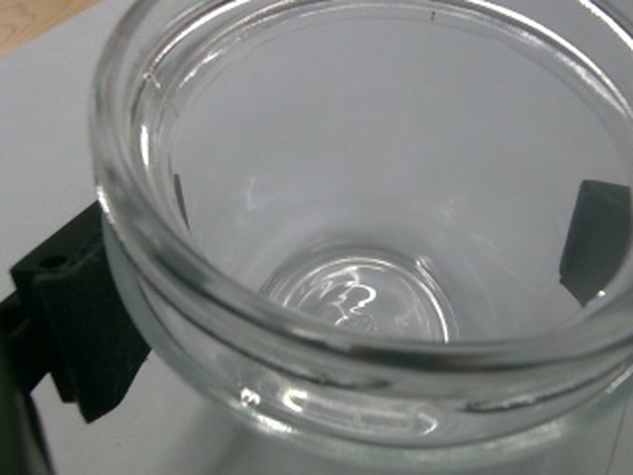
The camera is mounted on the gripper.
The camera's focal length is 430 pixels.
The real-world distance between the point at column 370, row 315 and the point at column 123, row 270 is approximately 7.4 centimeters.
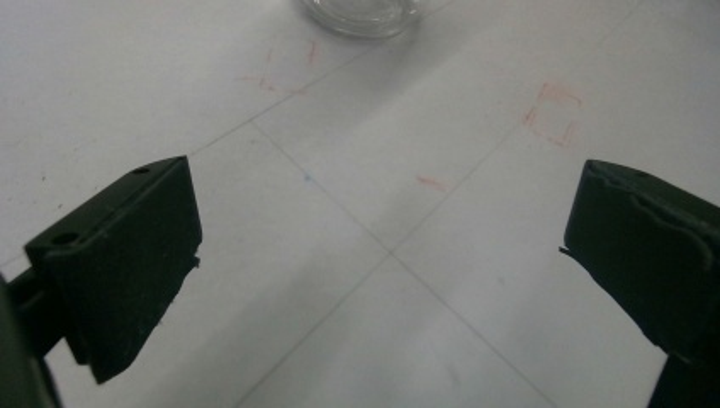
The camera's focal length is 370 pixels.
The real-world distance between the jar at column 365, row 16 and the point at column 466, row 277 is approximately 16.9 centimeters.
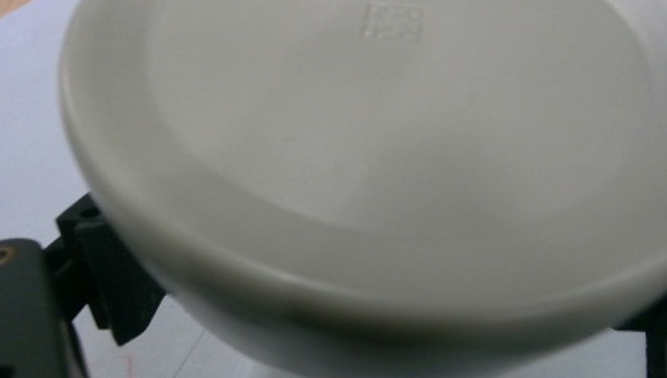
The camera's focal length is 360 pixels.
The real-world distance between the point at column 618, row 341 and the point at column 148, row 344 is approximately 23.3 centimeters.
